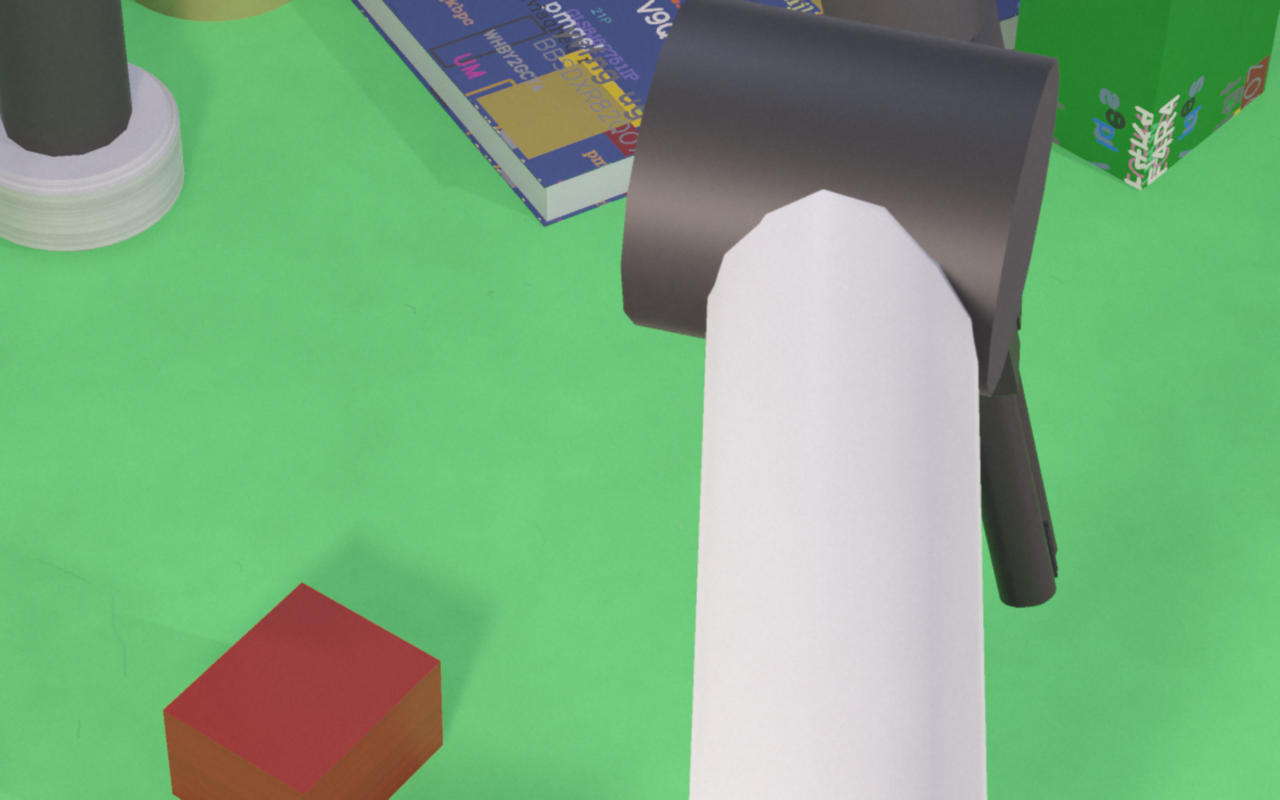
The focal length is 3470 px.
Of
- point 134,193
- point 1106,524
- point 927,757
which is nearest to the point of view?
point 927,757

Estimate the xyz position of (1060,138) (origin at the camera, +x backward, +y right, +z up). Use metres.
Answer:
(-1.342, 0.163, 0.101)

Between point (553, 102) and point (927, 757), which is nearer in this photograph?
point (927, 757)

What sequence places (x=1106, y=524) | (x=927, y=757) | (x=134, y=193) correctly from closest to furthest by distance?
(x=927, y=757) < (x=1106, y=524) < (x=134, y=193)

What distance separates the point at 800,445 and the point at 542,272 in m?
0.70

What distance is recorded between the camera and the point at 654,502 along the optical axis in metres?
1.20

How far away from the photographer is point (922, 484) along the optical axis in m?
0.59

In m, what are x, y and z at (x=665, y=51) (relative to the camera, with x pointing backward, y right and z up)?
(-0.630, 0.005, 0.063)

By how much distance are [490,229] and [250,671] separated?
0.27 meters

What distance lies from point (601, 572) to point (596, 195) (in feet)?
0.62

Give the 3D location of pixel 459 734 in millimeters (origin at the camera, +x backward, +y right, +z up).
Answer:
(-1126, -59, -109)

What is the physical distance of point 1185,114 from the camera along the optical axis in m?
1.32

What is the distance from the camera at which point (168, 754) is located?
1.09m

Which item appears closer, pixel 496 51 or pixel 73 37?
pixel 73 37

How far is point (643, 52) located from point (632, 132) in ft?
0.16

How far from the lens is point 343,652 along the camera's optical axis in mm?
1095

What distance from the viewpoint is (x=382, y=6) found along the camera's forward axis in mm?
1379

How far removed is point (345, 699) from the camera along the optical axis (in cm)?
108.1

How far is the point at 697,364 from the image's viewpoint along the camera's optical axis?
1.25 metres

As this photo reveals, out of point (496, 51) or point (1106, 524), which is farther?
point (496, 51)

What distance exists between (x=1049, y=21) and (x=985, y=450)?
1.308 feet

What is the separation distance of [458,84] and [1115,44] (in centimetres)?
25.1

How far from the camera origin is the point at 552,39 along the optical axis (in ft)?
4.44
